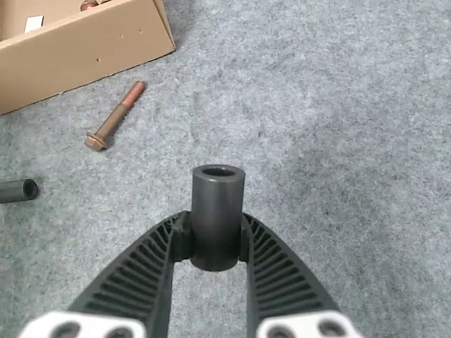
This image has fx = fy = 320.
Prompt: How wide should I open the fingers to get around the upright black sleeve, in centimeters?
Response: Roughly 2.0 centimeters

Prompt: Longest visible extent of the upright black sleeve, in centimeters?
Response: Roughly 4.2 centimeters

Prompt: How far away does the upright black sleeve sit from the point where this was shot, in centimeters?
Response: Roughly 11.8 centimeters

